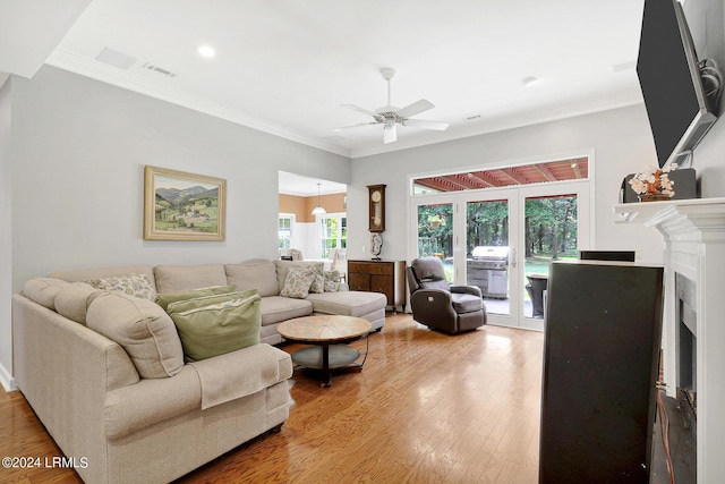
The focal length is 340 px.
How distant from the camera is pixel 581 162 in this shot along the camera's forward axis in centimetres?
454

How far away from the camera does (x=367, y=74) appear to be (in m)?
3.57

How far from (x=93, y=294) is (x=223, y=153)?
298cm

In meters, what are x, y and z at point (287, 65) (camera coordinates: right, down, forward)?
(-0.74, -1.74, 3.40)

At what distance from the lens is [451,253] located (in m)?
5.61

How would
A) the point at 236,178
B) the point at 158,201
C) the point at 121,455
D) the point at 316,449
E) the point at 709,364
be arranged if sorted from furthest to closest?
the point at 236,178 → the point at 158,201 → the point at 316,449 → the point at 121,455 → the point at 709,364

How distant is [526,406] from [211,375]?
224 cm

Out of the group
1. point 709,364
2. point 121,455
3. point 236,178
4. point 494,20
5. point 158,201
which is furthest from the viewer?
point 236,178

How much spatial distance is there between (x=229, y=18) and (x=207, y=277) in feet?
8.74

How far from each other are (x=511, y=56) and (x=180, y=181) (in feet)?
12.4

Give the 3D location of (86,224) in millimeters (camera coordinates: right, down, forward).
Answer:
(-2662, -164, 3322)

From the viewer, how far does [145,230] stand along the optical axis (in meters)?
3.76

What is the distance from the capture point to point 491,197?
5172mm

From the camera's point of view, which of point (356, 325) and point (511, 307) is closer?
point (356, 325)

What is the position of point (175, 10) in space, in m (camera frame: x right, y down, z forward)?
(-1.40, -1.73, 2.58)

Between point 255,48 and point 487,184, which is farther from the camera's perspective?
point 487,184

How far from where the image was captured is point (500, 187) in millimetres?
5113

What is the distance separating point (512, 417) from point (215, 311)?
84.0 inches

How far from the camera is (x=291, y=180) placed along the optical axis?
8.23 m

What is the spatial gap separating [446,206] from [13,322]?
5248 millimetres

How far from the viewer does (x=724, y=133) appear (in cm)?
142

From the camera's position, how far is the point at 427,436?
219 centimetres

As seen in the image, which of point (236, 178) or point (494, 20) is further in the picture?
point (236, 178)
